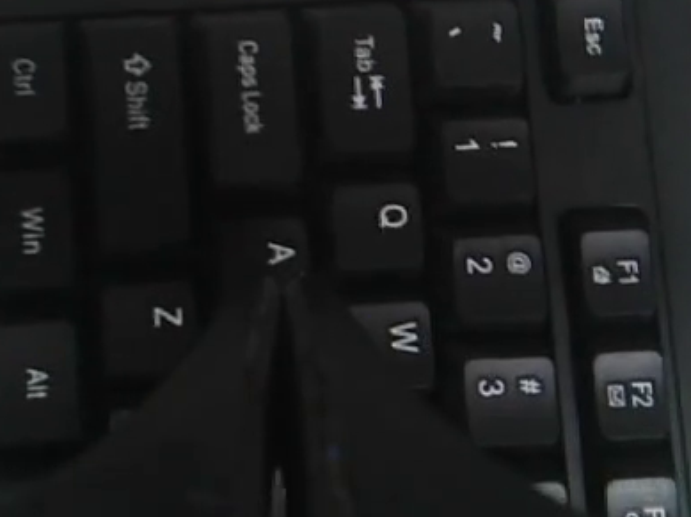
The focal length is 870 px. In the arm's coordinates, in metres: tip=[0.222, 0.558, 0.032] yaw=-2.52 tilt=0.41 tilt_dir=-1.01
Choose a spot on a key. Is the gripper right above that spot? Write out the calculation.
Key: at (276, 253)
Spot straight below the gripper: (268, 336)
Error right in the image ≈ 0.001 m
Error up in the image ≈ 0.017 m
Image right, in the arm's axes = (cos(yaw), sin(yaw)) = (cos(-2.52), sin(-2.52)) = (-0.813, -0.582)
Image up, in the arm's axes = (-sin(yaw), cos(yaw)) = (0.582, -0.813)
Move = error right · image right + error up · image up = 0.001 · (-0.813, -0.582) + 0.017 · (0.582, -0.813) = (0.009, -0.014) m
New position = tip + move = (0.222, 0.558) + (0.009, -0.014) = (0.231, 0.544) m
Distance to move = √(0.009² + (-0.014)²) = 0.017 m
Lined up (within 0.02 m)? 0.017 < 0.02, so yes
